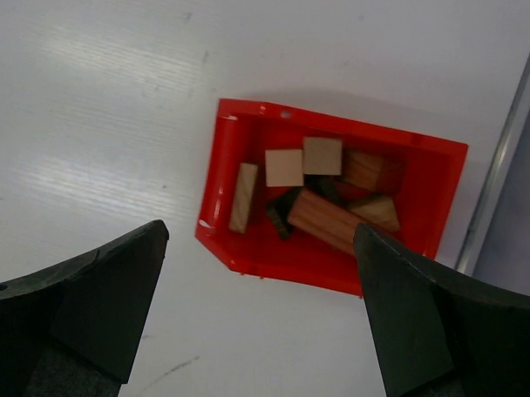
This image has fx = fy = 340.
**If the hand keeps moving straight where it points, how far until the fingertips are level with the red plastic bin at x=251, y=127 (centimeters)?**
14.2 cm

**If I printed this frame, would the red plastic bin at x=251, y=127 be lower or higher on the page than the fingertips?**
higher

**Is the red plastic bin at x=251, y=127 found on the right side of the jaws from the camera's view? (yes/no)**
no

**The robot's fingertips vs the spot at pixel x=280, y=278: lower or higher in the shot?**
higher

